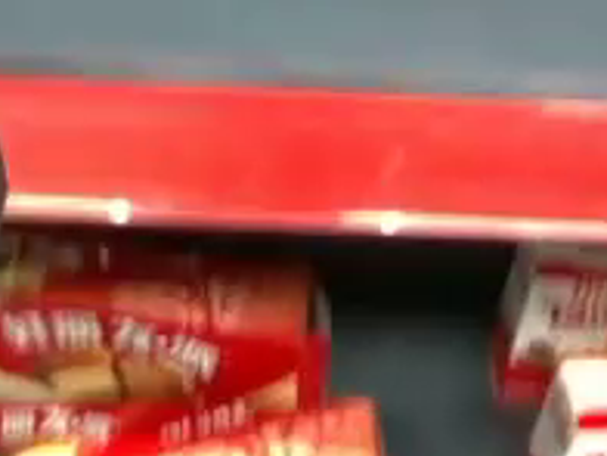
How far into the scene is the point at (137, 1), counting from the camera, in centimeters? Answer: About 33.0 centimeters
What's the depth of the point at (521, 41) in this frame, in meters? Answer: About 0.327 meters
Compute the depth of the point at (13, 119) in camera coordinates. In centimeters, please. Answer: About 30.6 centimeters
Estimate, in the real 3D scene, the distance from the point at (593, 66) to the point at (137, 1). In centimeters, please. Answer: About 14.8 centimeters
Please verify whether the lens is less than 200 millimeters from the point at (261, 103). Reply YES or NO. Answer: NO
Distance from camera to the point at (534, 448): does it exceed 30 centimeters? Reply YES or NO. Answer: YES
